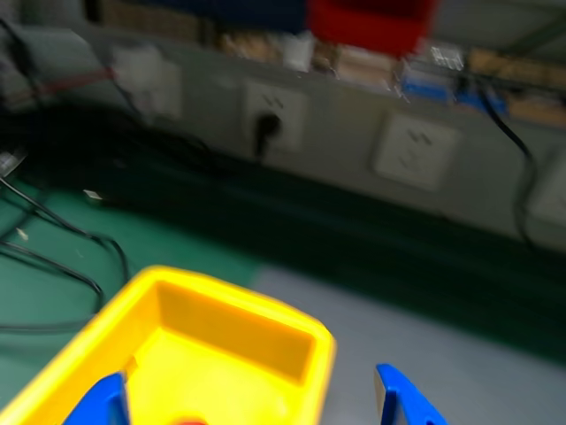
[INFO] pixel of the yellow bin: (240, 296)
